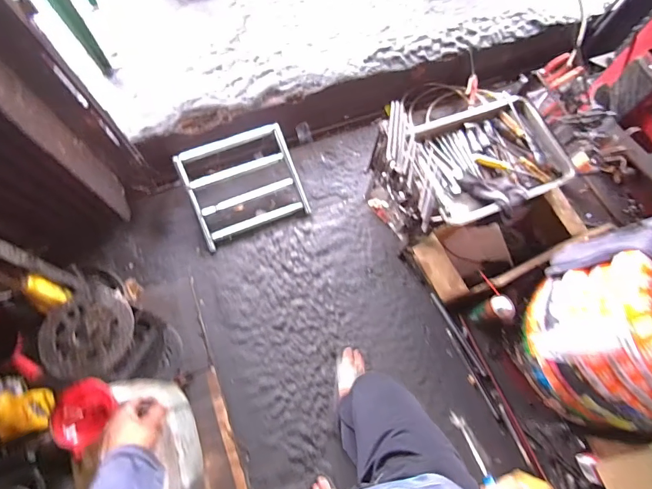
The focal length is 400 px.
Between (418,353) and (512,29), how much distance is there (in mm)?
1481

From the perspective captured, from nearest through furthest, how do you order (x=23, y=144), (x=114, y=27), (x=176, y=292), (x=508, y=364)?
(x=23, y=144)
(x=508, y=364)
(x=176, y=292)
(x=114, y=27)

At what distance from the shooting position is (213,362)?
4.571 feet

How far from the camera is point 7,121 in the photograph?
955 millimetres

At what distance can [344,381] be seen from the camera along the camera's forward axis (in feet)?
4.38

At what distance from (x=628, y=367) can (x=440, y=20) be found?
158.4cm

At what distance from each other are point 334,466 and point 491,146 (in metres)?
1.17

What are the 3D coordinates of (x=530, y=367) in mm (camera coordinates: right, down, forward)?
(614, 370, 1170)

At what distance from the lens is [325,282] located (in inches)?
59.53

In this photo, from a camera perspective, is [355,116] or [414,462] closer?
[414,462]

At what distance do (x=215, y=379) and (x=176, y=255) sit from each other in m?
0.48

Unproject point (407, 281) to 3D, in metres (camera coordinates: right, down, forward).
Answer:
(0.318, 0.144, 1.530)

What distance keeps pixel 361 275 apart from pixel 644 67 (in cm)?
120.6

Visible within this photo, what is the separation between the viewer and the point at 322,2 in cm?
179.2

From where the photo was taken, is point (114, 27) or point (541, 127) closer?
point (541, 127)

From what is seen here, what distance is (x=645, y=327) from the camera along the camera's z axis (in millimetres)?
783

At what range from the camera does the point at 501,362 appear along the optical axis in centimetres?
126.8

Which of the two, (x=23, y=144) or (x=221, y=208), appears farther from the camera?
(x=221, y=208)

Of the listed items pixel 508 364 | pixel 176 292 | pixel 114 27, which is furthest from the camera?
pixel 114 27

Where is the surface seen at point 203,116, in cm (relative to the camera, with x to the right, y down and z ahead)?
(-46.4, -48.7, 154.7)

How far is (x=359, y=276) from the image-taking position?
152.1cm

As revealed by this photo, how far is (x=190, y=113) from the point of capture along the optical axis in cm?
153.5

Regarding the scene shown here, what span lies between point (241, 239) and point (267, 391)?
558 mm
